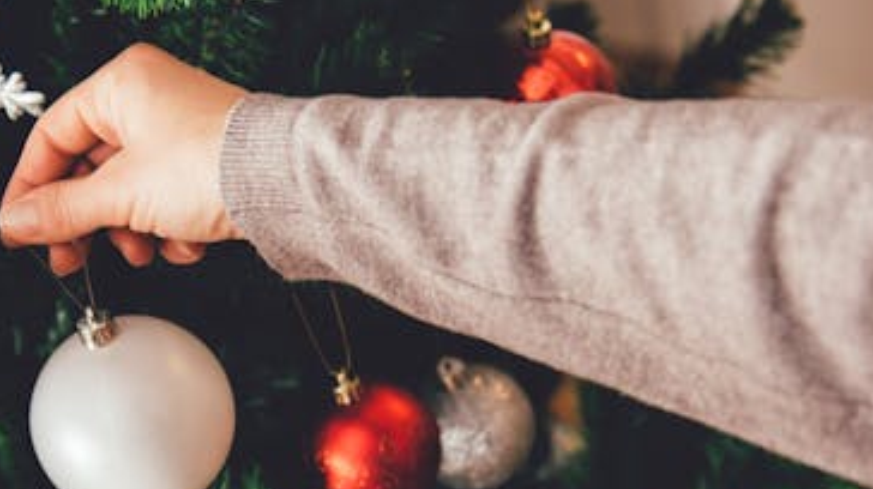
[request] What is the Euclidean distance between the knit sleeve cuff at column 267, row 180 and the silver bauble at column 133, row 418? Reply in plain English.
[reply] Straight-line distance, the knit sleeve cuff at column 267, row 180 to the silver bauble at column 133, row 418: 10.2 centimetres.
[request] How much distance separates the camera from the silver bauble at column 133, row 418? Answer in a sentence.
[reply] The distance between the lens and the silver bauble at column 133, row 418 is 50.1 centimetres.
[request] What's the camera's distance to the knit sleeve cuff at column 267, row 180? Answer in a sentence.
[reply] The camera sees the knit sleeve cuff at column 267, row 180 at a depth of 50.5 centimetres.
